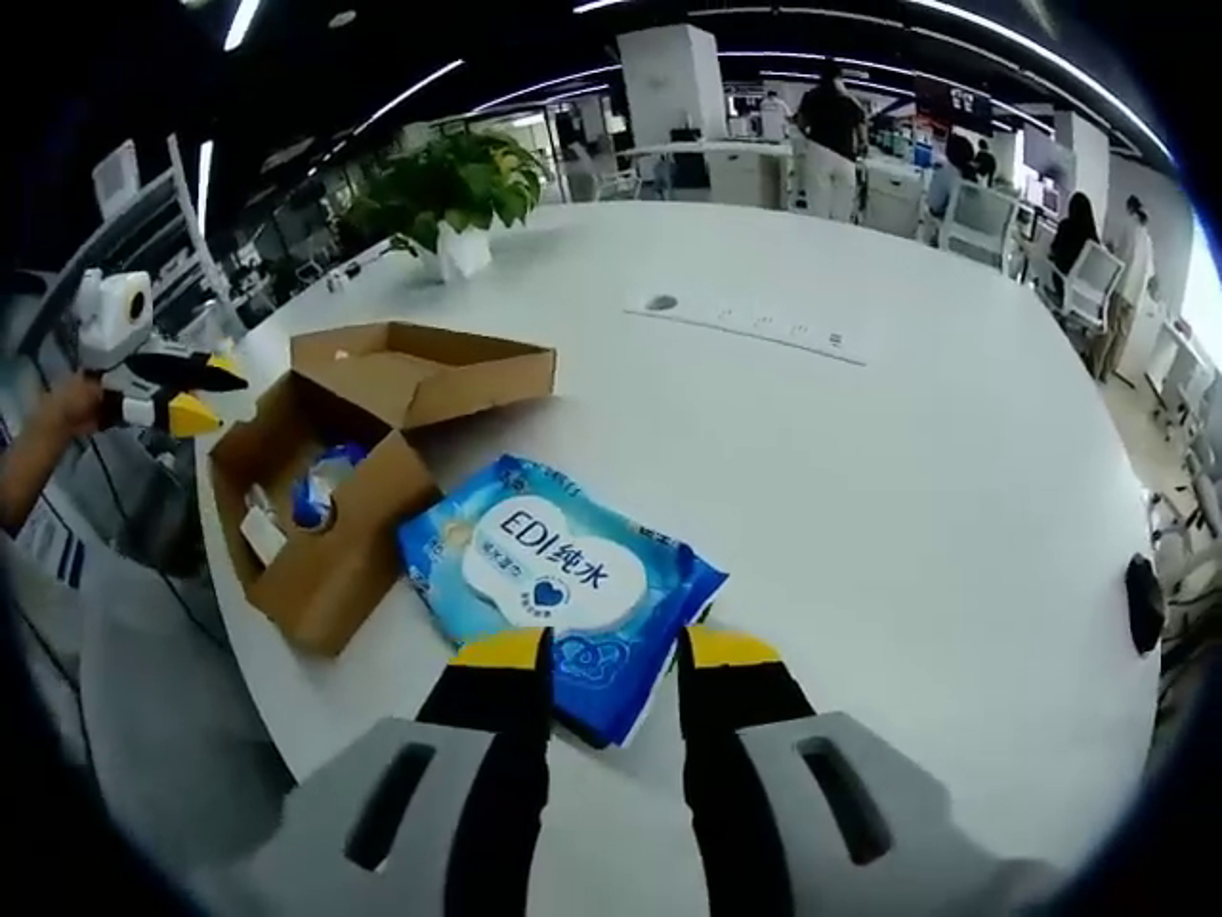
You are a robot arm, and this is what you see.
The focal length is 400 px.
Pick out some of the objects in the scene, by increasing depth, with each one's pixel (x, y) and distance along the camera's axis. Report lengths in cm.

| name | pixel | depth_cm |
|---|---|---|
| blue wet wipes pack | [518, 543] | 21.8 |
| blue wet wipes pack | [312, 495] | 25.1 |
| brown cardboard box | [369, 384] | 31.6 |
| green potted plant | [442, 199] | 53.7 |
| white office chair | [892, 201] | 174.7 |
| white office chair | [627, 184] | 247.8 |

